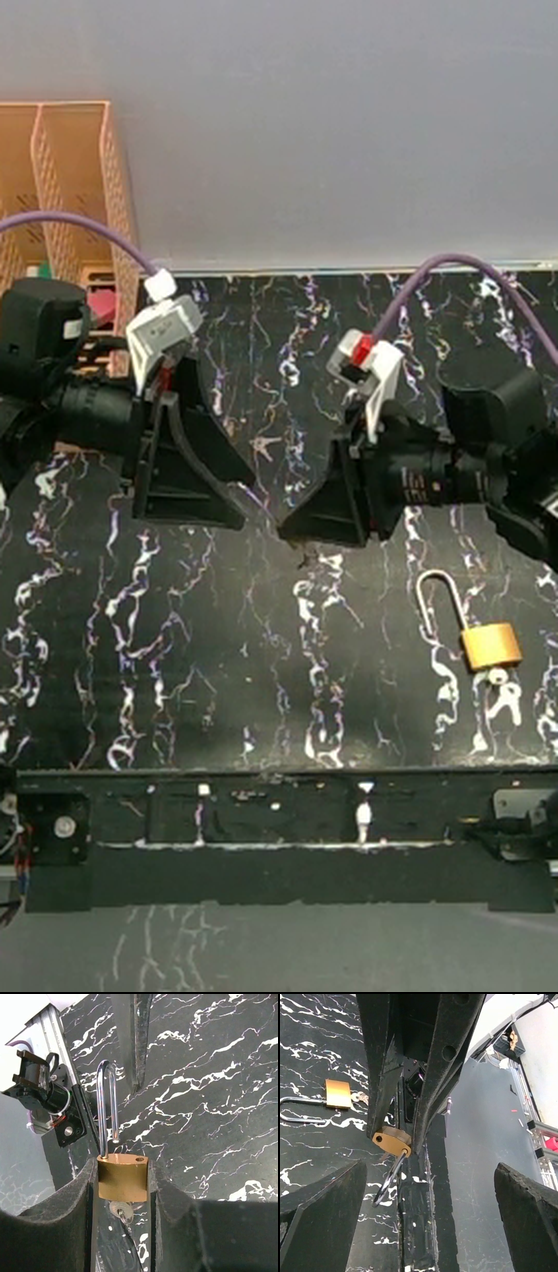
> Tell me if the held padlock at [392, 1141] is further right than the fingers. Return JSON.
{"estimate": false}
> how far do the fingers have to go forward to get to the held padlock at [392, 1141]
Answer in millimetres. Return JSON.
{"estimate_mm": 32}
